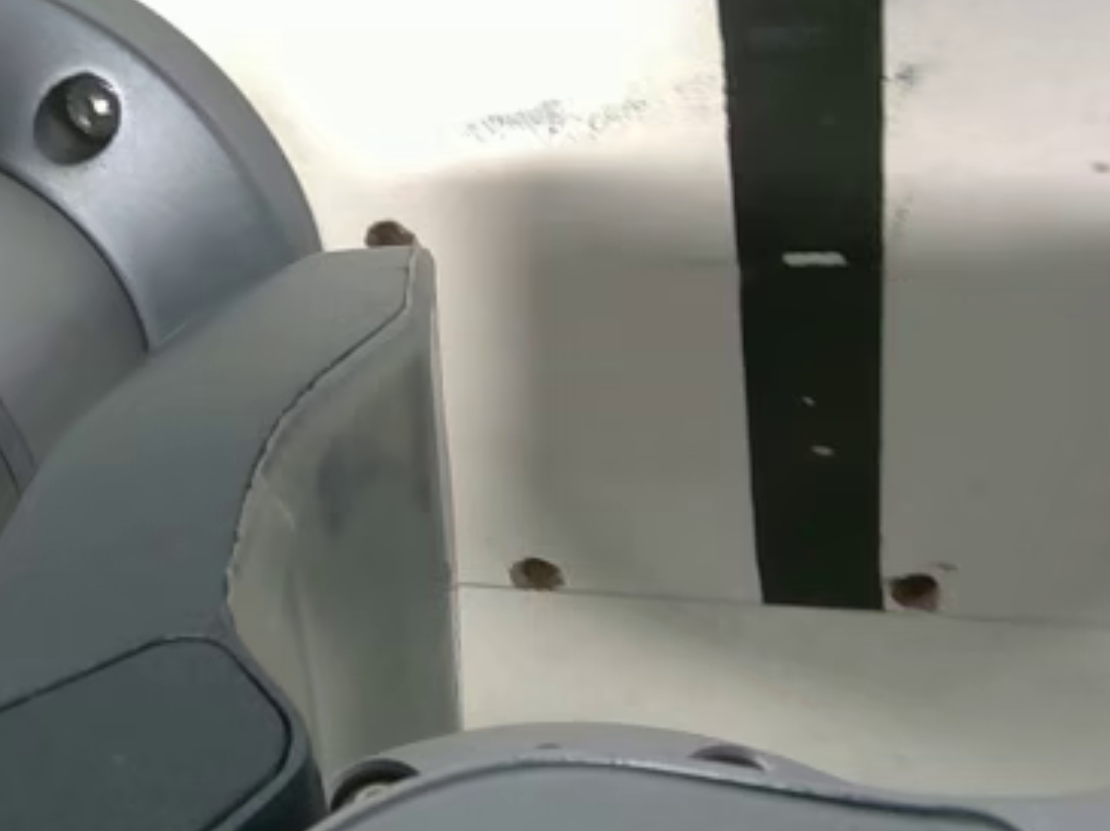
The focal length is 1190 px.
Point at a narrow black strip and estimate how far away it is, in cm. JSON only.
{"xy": [799, 95], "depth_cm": 15.5}
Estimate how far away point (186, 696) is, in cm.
7.0
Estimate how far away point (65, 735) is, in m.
0.069
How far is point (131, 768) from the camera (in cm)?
6.7
